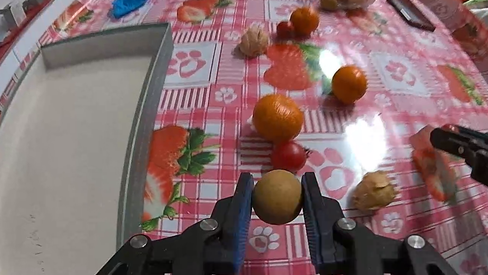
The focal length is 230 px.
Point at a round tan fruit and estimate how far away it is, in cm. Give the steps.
Pixel: (277, 197)
Edges: (277, 169), (277, 225)
Span in pixels = 225 - 169 = 56 px
Real span ≈ 2.7 cm
Distance from the camera = focal length · real span / span in pixels = 230 · 2.7 / 56 = 11.1 cm
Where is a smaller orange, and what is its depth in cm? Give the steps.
Pixel: (349, 84)
Edges: (335, 72), (362, 97)
Span in pixels = √((362 - 335)² + (97 - 72)²) = 37 px
Real span ≈ 3.3 cm
Distance from the camera = focal length · real span / span in pixels = 230 · 3.3 / 37 = 20.5 cm
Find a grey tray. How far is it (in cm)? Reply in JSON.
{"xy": [145, 105], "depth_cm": 15.1}
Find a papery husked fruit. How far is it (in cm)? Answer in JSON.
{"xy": [373, 191], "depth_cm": 14.3}
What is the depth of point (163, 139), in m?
0.174
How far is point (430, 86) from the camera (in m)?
0.254
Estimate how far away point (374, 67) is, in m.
0.256
